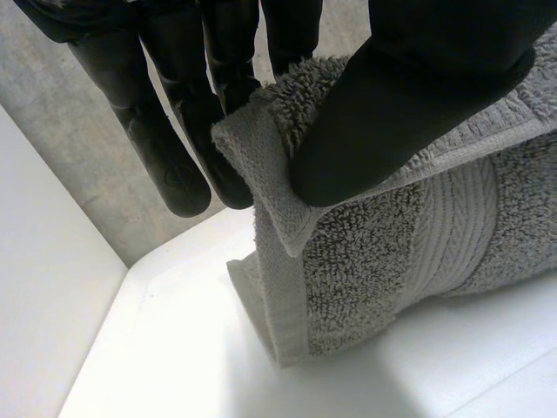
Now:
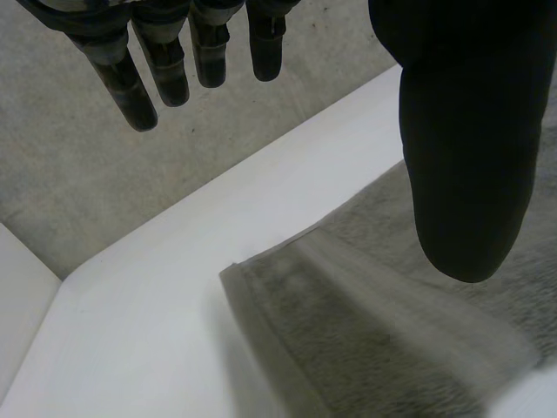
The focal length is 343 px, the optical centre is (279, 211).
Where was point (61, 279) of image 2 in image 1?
[128, 267]
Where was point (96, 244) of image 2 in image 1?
[162, 234]
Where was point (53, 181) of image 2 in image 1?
[128, 170]
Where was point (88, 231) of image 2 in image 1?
[156, 221]
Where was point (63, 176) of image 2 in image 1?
[138, 165]
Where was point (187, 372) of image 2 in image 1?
[275, 362]
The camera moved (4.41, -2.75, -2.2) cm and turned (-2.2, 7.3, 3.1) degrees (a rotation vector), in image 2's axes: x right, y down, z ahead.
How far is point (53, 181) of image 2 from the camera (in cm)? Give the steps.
Same point in image 1: (128, 170)
Lens distortion: small
Corrected for the turn = (128, 170) rotated by (2.2, -7.3, -3.1) degrees = (69, 163)
Disparity in y = 163 − 181 = -18 px
Pixels from centre = 163 − 211 = -48 px
Depth = (focal length × move down − pixels from centre × move ahead) ÷ disparity = (343 × (-2.75) − (-48) × (-2.2)) ÷ (-18) = (-943.25 − 105.6) ÷ (-18) = -1048.85 ÷ (-18) = 58.3 cm
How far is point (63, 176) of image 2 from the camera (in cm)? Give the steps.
Same point in image 1: (138, 165)
Lens distortion: small
Corrected for the turn = (138, 165) rotated by (2.2, -7.3, -3.1) degrees = (80, 158)
Disparity in y = 158 − 176 = -18 px
Pixels from centre = 158 − 211 = -53 px
Depth = (focal length × move down − pixels from centre × move ahead) ÷ disparity = (343 × (-2.75) − (-53) × (-2.2)) ÷ (-18) = (-943.25 − 116.6) ÷ (-18) = -1059.85 ÷ (-18) = 58.9 cm
